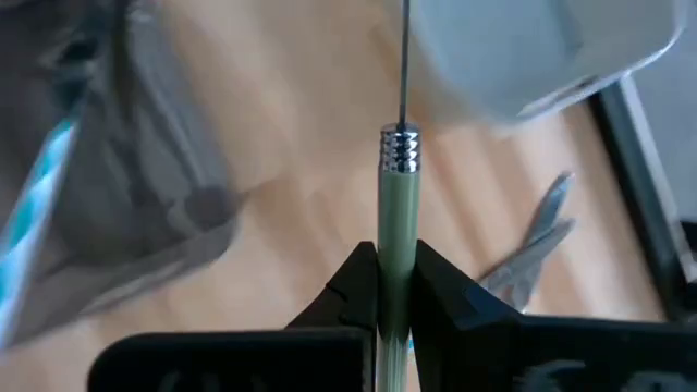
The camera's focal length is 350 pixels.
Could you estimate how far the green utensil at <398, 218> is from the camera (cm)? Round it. 8cm.
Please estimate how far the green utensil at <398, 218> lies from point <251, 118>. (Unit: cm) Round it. 20cm.
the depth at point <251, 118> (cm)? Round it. 25cm.
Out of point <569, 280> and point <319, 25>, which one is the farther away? Point <569, 280>.
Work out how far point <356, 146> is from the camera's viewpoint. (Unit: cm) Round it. 26cm.
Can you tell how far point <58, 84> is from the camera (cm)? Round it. 23cm.
